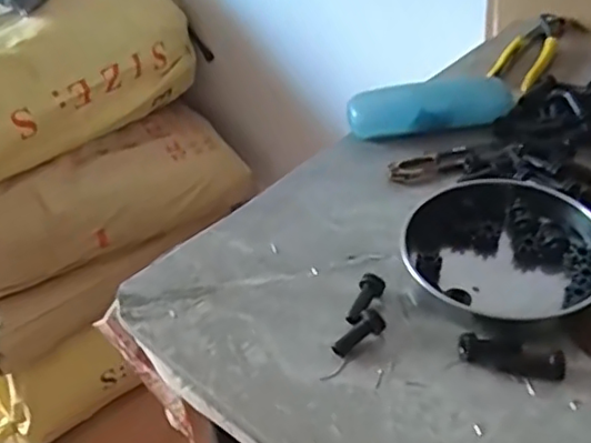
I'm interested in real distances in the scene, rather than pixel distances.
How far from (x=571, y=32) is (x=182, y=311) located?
1.938ft

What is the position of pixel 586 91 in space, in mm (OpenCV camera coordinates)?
(281, -125, 653)

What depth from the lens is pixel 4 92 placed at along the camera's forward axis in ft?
3.370

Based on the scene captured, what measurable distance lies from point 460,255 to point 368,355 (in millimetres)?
131

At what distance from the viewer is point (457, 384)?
1.349ft

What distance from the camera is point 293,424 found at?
394mm

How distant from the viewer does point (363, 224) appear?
0.533 metres

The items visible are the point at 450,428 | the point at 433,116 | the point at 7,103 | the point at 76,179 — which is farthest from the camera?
the point at 76,179

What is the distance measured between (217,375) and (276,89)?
3.937 feet

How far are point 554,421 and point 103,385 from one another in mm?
1067

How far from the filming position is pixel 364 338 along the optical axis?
0.438m

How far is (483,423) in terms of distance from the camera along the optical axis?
38.8 cm

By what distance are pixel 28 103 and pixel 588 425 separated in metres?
0.952

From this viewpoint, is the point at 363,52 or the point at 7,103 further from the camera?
the point at 363,52

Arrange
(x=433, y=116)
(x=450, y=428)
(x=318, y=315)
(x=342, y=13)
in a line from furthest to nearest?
(x=342, y=13)
(x=433, y=116)
(x=318, y=315)
(x=450, y=428)

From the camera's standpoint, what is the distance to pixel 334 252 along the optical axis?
510mm

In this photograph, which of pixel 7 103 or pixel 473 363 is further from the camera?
pixel 7 103

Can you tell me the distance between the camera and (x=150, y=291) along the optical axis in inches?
19.20

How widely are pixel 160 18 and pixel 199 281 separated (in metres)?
0.951

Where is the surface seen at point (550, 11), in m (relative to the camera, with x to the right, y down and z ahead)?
(0.313, -0.258, 0.834)

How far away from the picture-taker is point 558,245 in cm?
48.9

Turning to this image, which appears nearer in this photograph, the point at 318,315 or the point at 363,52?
the point at 318,315

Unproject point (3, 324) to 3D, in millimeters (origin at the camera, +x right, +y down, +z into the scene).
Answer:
(-510, 181, 1150)
